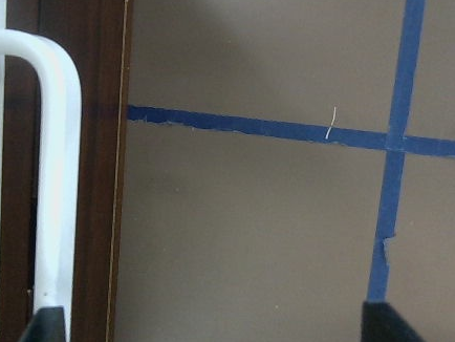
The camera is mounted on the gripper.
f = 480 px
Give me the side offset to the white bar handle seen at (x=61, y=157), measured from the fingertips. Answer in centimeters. 4.5 centimeters to the left.
